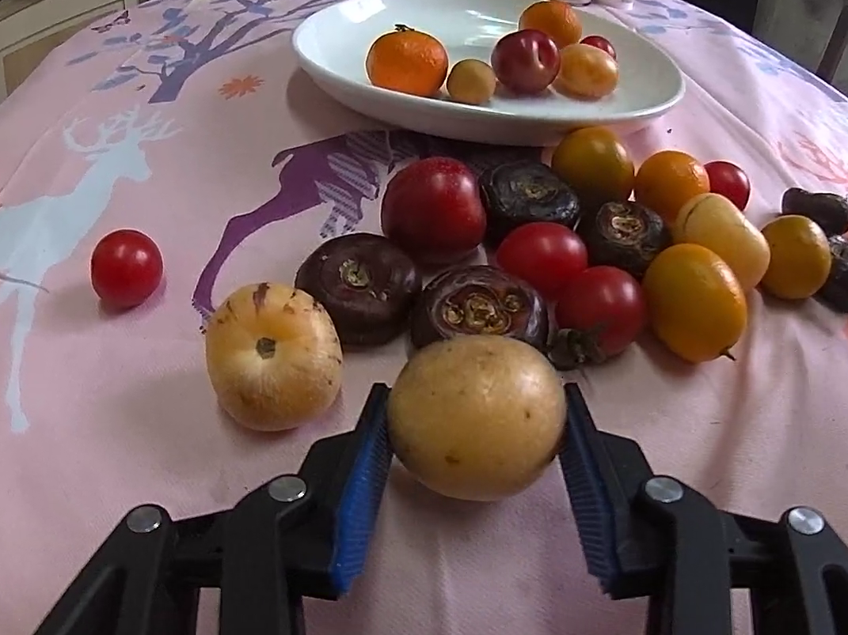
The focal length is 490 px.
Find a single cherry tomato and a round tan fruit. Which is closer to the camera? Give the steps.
Single cherry tomato: pixel (127, 268), depth ≈ 14.5 cm
Round tan fruit: pixel (477, 430), depth ≈ 9.4 cm
Comparison: 9.4 < 14.5
Closer to the camera: round tan fruit
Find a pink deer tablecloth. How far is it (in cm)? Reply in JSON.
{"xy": [85, 470], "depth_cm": 10.5}
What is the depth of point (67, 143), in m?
0.228
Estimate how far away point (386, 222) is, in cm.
17.2
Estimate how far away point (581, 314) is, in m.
0.146
